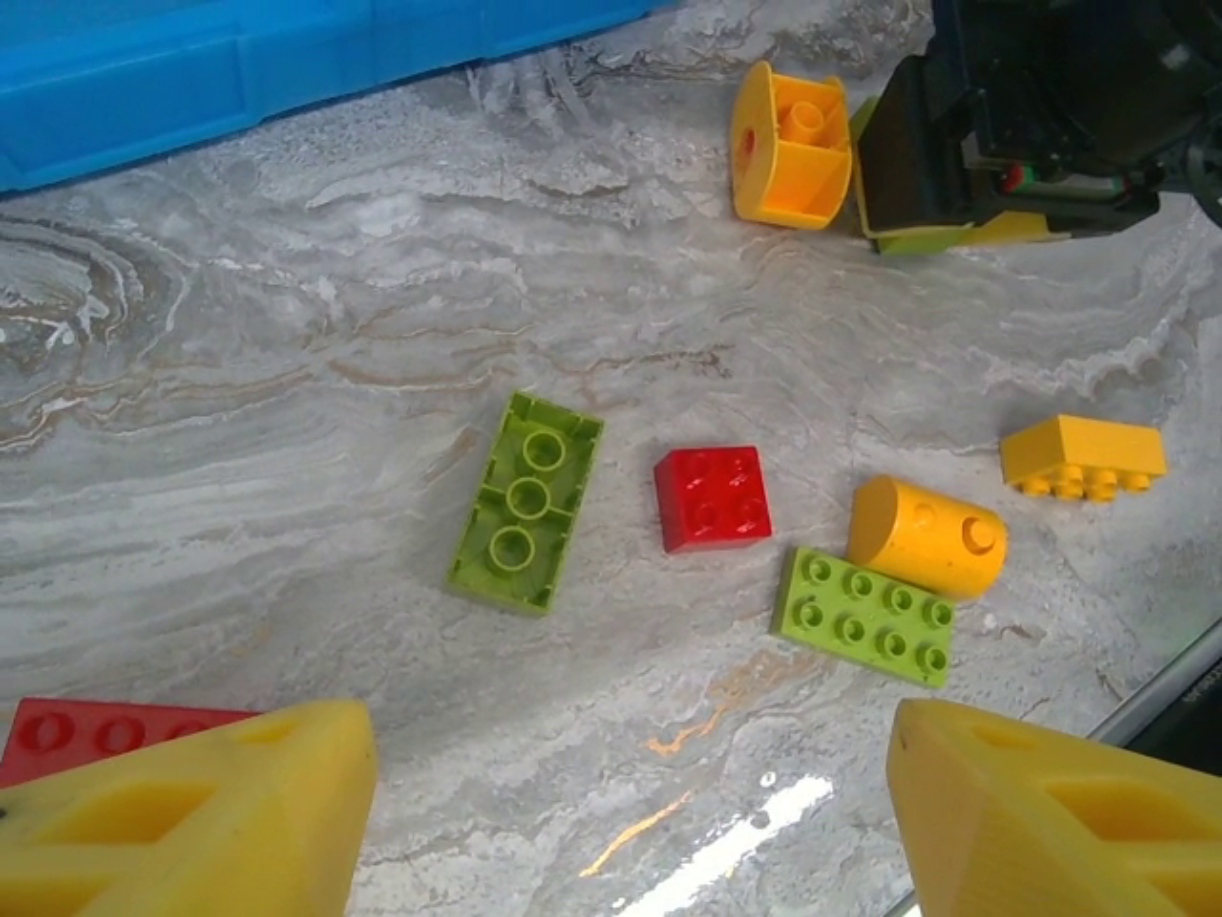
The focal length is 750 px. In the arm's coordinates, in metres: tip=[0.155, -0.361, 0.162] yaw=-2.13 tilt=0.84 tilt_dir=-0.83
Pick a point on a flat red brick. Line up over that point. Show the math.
Flat red brick: at (96, 730)
Where the gripper would land: (492, 739)
Error right in the image ~ -0.100 m
Error up in the image ~ 0.001 m
Image right, in the arm's axes = (cos(yaw), sin(yaw)) = (cos(-2.13), sin(-2.13)) = (-0.531, -0.848)
Image up, in the arm's axes = (-sin(yaw), cos(yaw)) = (0.848, -0.531)
Move = error right * image right + error up * image up = -0.100 * (-0.531, -0.848) + 0.001 * (0.848, -0.531) = (0.054, 0.084) m
Target = tip + move = (0.155, -0.361) + (0.054, 0.084) = (0.209, -0.277) m
Length of the move = sqrt(0.054**2 + 0.084**2) = 0.100 m
Already lined up (within 0.02 m)? 0.100 >= 0.02, so no
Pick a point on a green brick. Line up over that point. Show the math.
Green brick: at (526, 501)
Where the gripper would land: (492, 739)
Error right in the image ~ 0.004 m
Error up in the image ~ 0.069 m
Image right, in the arm's axes = (cos(yaw), sin(yaw)) = (cos(-2.13), sin(-2.13)) = (-0.531, -0.848)
Image up, in the arm's axes = (-sin(yaw), cos(yaw)) = (0.848, -0.531)
Move = error right * image right + error up * image up = 0.004 * (-0.531, -0.848) + 0.069 * (0.848, -0.531) = (0.056, -0.040) m
Target = tip + move = (0.155, -0.361) + (0.056, -0.040) = (0.211, -0.401) m
Length of the move = sqrt(0.056**2 + (-0.040)**2) = 0.069 m
Already lined up (within 0.02 m)? 0.069 >= 0.02, so no
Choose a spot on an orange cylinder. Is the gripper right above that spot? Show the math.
Orange cylinder: at (927, 535)
Where the gripper would land: (492, 739)
Error right in the image ~ 0.137 m
Error up in the image ~ 0.064 m
Image right, in the arm's axes = (cos(yaw), sin(yaw)) = (cos(-2.13), sin(-2.13)) = (-0.531, -0.848)
Image up, in the arm's axes = (-sin(yaw), cos(yaw)) = (0.848, -0.531)
Move = error right * image right + error up * image up = 0.137 * (-0.531, -0.848) + 0.064 * (0.848, -0.531) = (-0.018, -0.150) m
Target = tip + move = (0.155, -0.361) + (-0.018, -0.150) = (0.137, -0.511) m
Length of the move = sqrt((-0.018)**2 + (-0.150)**2) = 0.151 m
Lined up (within 0.02 m)? 0.151 >= 0.02, so no
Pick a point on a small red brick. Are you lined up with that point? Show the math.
Small red brick: at (713, 497)
Where the gripper would land: (492, 739)
Error right in the image ~ 0.065 m
Error up in the image ~ 0.075 m
Image right, in the arm's axes = (cos(yaw), sin(yaw)) = (cos(-2.13), sin(-2.13)) = (-0.531, -0.848)
Image up, in the arm's axes = (-sin(yaw), cos(yaw)) = (0.848, -0.531)
Move = error right * image right + error up * image up = 0.065 * (-0.531, -0.848) + 0.075 * (0.848, -0.531) = (0.029, -0.095) m
Target = tip + move = (0.155, -0.361) + (0.029, -0.095) = (0.184, -0.456) m
Length of the move = sqrt(0.029**2 + (-0.095)**2) = 0.099 m
Lined up (within 0.02 m)? 0.099 >= 0.02, so no
